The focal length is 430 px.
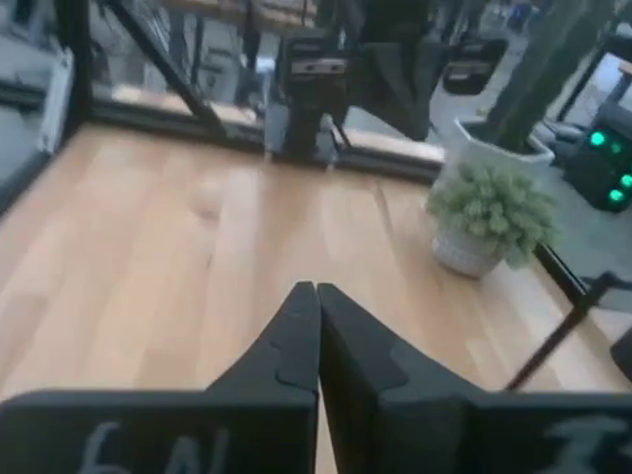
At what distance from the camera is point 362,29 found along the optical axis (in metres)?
0.342

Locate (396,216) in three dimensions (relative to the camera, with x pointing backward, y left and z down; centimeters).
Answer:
(-66.8, -12.3, -3.2)

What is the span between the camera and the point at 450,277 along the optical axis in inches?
22.71

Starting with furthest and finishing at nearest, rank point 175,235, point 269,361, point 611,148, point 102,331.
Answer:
point 611,148 > point 175,235 > point 102,331 > point 269,361

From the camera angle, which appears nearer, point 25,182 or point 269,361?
point 269,361

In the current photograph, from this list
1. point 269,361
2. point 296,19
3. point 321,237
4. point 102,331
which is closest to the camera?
point 269,361

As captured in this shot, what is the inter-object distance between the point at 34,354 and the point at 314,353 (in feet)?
1.192

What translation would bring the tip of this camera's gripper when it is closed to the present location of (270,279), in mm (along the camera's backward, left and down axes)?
(-373, 53, 31)

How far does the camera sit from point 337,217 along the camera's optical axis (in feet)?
2.049

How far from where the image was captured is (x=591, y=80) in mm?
3792

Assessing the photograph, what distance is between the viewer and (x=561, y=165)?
350.8 centimetres

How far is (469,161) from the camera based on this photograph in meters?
0.582

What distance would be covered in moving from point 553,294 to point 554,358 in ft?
0.431

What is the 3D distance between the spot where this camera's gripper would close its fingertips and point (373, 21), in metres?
0.302

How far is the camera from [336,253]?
55.4 cm

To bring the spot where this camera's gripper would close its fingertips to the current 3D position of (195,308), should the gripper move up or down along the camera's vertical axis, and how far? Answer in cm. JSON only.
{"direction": "down", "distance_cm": 5.4}

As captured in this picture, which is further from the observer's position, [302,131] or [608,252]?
[608,252]

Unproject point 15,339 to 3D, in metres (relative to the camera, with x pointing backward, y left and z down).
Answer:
(-0.340, 0.256, 0.087)

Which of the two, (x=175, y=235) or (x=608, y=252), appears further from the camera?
(x=608, y=252)

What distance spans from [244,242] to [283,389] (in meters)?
0.474

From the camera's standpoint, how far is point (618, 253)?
2618mm

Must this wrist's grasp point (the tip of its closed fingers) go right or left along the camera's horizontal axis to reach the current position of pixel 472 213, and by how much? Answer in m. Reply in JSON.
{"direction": "right", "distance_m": 0.181}

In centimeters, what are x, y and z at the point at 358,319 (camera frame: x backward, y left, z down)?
(-8.3, -0.8, 1.6)

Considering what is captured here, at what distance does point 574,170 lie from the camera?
3.330 metres

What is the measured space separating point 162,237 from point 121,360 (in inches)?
6.88

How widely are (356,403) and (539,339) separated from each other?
0.528 metres

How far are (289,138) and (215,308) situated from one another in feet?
1.209
